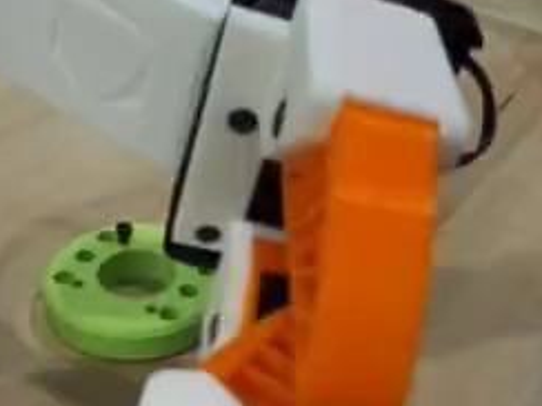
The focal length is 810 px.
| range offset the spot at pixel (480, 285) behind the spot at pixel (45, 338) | 6.6cm. |
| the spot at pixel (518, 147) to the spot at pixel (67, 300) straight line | 37.4cm. |
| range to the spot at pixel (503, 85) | 71.0cm. |
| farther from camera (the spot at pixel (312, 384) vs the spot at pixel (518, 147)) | The spot at pixel (518, 147). |
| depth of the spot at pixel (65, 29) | 24.9cm. |
